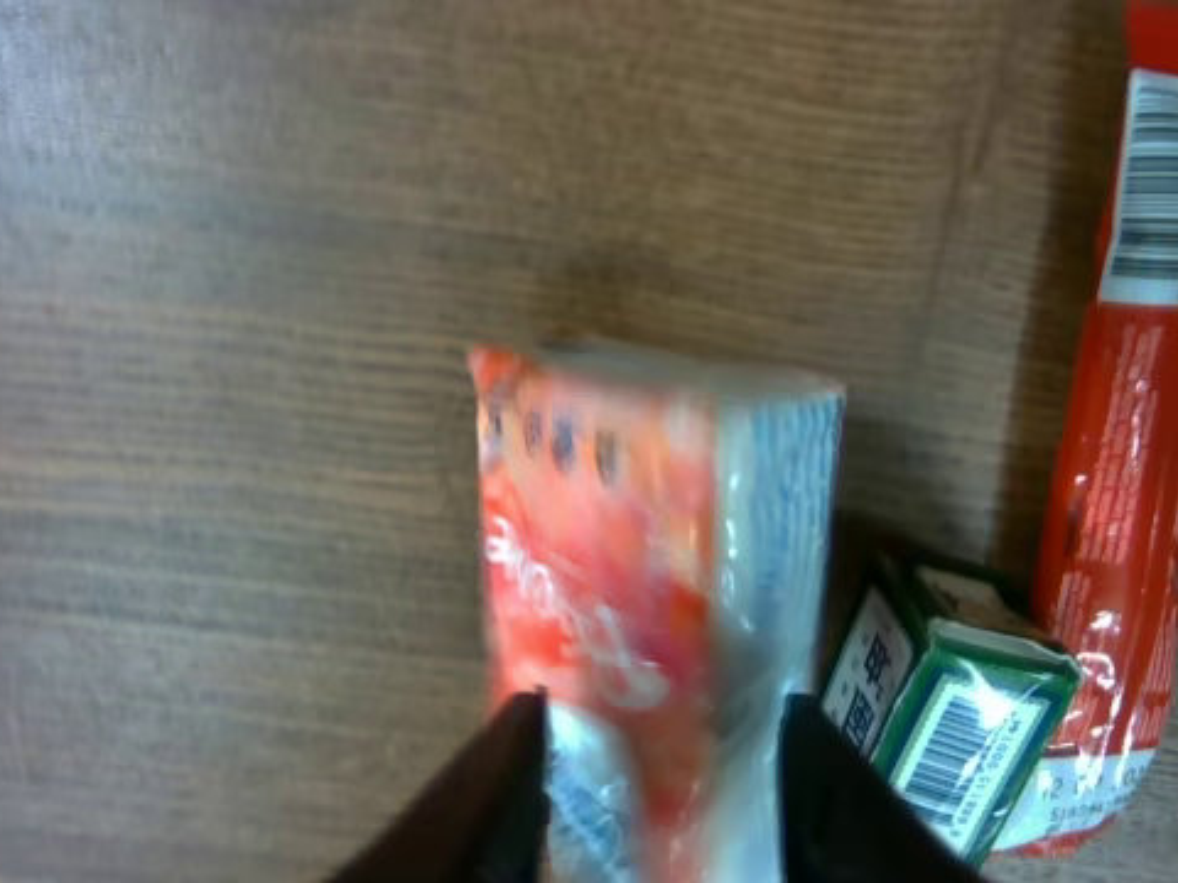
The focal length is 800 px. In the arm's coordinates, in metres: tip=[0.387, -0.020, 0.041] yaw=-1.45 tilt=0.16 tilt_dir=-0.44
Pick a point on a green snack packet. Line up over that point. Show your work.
Green snack packet: pixel (955, 683)
Spot straight below the gripper: (660, 731)
Error right in the picture ≈ 0.046 m
Error up in the picture ≈ -0.007 m, after correcting for the viewing angle (in raw pixels, the point is above the landing spot)
Picture right, in the arm's axes = (cos(yaw), sin(yaw)) = (cos(-1.45), sin(-1.45)) = (0.121, -0.993)
Picture up, in the arm's axes = (-sin(yaw), cos(yaw)) = (0.993, 0.121)
Move = error right · picture right + error up · picture up = 0.046 · (0.121, -0.993) + (-0.007) · (0.993, 0.121) = (-0.001, -0.047) m
Target = tip + move = (0.387, -0.020) + (-0.001, -0.047) = (0.386, -0.067) m
Distance to move = √((-0.001)² + (-0.047)²) = 0.047 m
Already lined up (within 0.02 m)? 0.047 ≥ 0.02, so no
